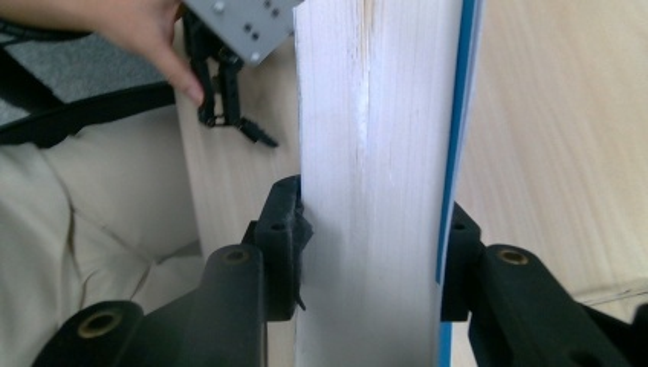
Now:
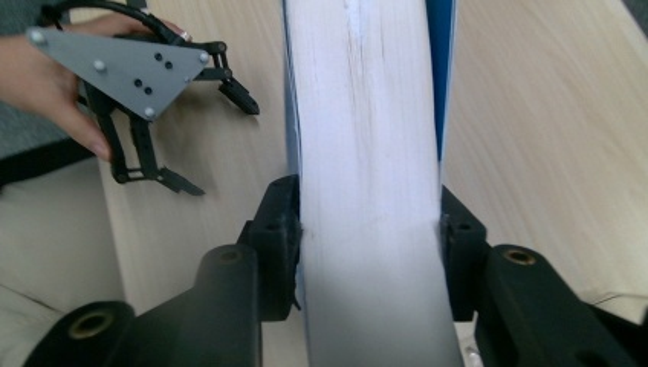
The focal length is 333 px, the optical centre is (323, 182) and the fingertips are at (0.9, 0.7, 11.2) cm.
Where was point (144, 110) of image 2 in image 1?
[250, 56]
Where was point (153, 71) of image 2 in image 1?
[261, 17]
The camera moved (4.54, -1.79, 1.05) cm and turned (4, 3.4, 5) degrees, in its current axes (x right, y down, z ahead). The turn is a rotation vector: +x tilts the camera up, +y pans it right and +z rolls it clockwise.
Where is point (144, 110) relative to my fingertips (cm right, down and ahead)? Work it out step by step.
In image 1: (250, 56)
Lens distortion: small
Without the rotation = (250, 56) rotated by (-4, -3.4, -5) degrees = (221, 88)
Parallax in x = 221 - 144 = 77 px
Pixels from centre = 221 - 323 = -102 px
Depth = (focal length · move right - pixels from centre · move ahead) / parallax = (333 · 4.54 - (-102) · 1.05) / 77 = (1511.82 - (-107.1)) / 77 = 1618.92 / 77 = 21.0 cm
Right of the camera = (x - centre x) · depth / focal length = (144 - 323) · 21.0 / 333 = -11.3 cm
Down from the camera = (y - centre y) · depth / focal length = (110 - 182) · 21.0 / 333 = -4.5 cm
Offset = (right, down, depth) - fingertips = (-11.3, -4.5, 21.0) - (0.9, 0.7, 11.2) = (-12.2, -5.2, 9.8) cm
Would the fingertips close on that exact spot? no
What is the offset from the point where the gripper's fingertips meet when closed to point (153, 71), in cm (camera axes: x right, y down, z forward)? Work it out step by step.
In image 1: (261, 17)
Lens distortion: small
Without the rotation = (261, 17) rotated by (-4, -3.4, -5) degrees = (230, 50)
Parallax in x = 230 - 153 = 77 px
Pixels from centre = 230 - 323 = -93 px
Depth = (focal length · move right - pixels from centre · move ahead) / parallax = (333 · 4.54 - (-93) · 1.05) / 77 = (1511.82 - (-97.65)) / 77 = 1609.47 / 77 = 20.9 cm
Right of the camera ≈ -10.8 cm
Down from the camera ≈ -7.1 cm
Offset = (right, down, depth) - fingertips = (-10.8, -7.1, 20.9) - (0.9, 0.7, 11.2) = (-11.7, -7.8, 9.7) cm
Would the fingertips close on that exact spot? no
